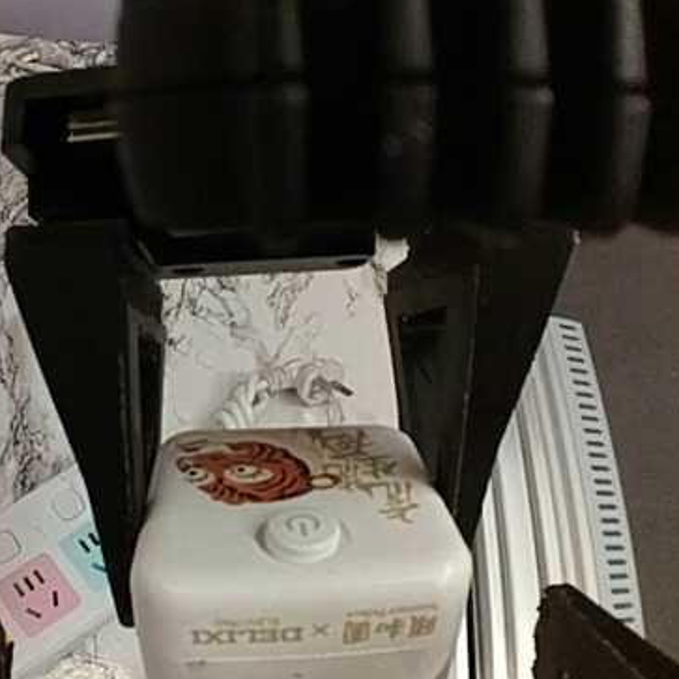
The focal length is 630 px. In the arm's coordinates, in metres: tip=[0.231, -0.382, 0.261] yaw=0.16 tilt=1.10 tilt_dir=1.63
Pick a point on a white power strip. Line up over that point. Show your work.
White power strip: pixel (34, 556)
Spot straight below the gripper: (270, 635)
Gap right in the picture ≈ -0.082 m
Gap up in the picture ≈ 0.066 m
Picture right, in the arm's axes = (cos(yaw), sin(yaw)) = (cos(0.16), sin(0.16)) = (0.987, 0.159)
Picture up, in the arm's axes = (-sin(yaw), cos(yaw)) = (-0.159, 0.987)
Move = gap right × picture right + gap up × picture up = -0.082 × (0.987, 0.159) + 0.066 × (-0.159, 0.987) = (-0.091, 0.052) m
Target = tip + move = (0.231, -0.382) + (-0.091, 0.052) = (0.140, -0.330) m
Distance to move = √((-0.091)² + 0.052²) = 0.105 m
Lined up to begin with (within 0.02 m)? 0.105 ≥ 0.02, so no
